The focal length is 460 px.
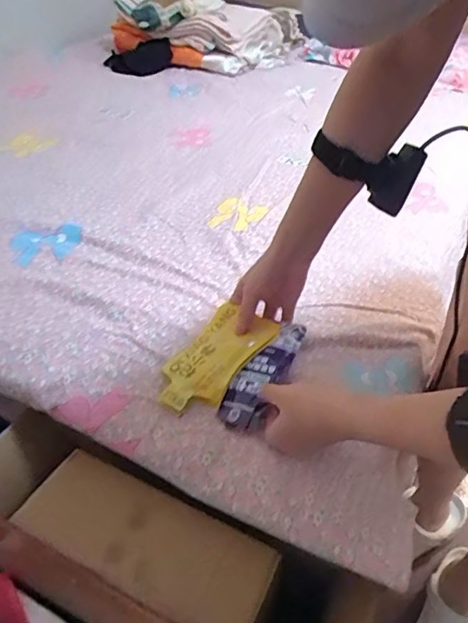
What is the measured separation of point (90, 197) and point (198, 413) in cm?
53.9

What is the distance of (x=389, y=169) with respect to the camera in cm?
45.2

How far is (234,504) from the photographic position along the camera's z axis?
1.486 ft

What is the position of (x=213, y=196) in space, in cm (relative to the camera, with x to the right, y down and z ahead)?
(-3.8, -22.0, 89.0)

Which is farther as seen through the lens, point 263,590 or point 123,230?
point 123,230

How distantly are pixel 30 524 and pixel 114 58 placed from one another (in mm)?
1483

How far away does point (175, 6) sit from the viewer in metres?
1.506

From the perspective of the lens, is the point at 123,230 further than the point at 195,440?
Yes

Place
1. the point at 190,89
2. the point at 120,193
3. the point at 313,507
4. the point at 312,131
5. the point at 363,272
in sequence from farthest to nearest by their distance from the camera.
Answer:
the point at 190,89, the point at 312,131, the point at 120,193, the point at 363,272, the point at 313,507

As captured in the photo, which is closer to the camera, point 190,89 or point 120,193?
point 120,193

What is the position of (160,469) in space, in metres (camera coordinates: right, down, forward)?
(-0.075, 0.162, 0.483)

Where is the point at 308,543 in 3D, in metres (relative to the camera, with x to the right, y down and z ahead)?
(0.068, 0.213, 0.426)

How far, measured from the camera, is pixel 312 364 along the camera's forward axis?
557 millimetres

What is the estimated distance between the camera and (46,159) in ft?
3.151

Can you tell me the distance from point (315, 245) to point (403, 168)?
4.85 inches

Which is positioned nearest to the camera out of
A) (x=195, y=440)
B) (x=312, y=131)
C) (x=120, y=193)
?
(x=195, y=440)

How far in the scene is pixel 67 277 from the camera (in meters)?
0.670

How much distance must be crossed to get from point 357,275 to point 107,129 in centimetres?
72.7

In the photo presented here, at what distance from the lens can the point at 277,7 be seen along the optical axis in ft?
6.115

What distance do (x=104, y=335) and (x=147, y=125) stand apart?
745mm

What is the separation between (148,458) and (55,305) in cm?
25.2

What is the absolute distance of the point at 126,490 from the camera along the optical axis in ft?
1.724

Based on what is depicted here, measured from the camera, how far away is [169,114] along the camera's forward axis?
124.9cm
